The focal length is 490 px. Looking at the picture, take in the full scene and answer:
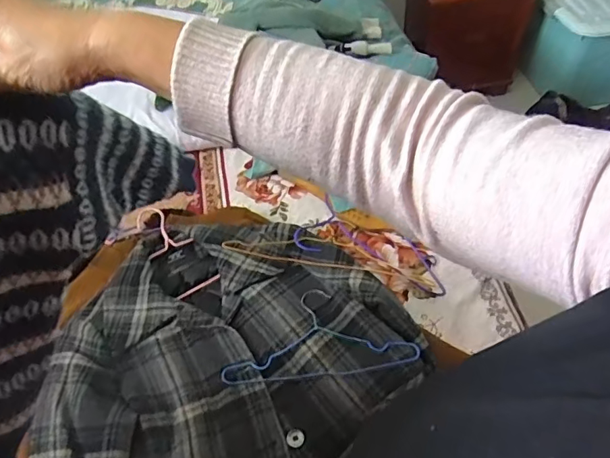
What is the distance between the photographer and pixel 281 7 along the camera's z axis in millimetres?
1158

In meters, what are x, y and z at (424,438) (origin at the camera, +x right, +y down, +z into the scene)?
(0.061, 0.106, 0.245)

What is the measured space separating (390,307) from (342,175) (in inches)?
19.94

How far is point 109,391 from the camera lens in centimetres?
74.3

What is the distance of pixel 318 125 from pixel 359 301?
533 millimetres

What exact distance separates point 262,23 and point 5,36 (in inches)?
34.70

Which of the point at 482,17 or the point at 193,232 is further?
the point at 482,17

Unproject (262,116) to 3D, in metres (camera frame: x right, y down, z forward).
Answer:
(-0.027, -0.071, 0.310)

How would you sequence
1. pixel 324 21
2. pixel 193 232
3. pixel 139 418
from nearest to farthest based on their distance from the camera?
pixel 139 418 < pixel 193 232 < pixel 324 21

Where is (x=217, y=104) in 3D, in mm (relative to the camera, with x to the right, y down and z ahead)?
(-56, -80, 314)

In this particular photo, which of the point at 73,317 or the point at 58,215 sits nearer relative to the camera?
the point at 58,215

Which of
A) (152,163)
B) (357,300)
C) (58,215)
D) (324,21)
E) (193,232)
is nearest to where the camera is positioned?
(58,215)

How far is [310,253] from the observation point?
2.964 ft

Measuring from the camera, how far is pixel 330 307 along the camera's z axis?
810 mm

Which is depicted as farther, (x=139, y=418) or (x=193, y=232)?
(x=193, y=232)

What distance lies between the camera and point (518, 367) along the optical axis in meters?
0.23

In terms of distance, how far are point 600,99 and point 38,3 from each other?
2381 millimetres

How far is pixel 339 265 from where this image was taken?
869 mm

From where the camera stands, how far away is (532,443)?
20.0cm

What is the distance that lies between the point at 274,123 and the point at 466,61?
6.113 feet

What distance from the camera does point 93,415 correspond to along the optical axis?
708 mm

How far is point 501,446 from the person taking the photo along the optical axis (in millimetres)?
210

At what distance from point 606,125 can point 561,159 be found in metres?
1.93
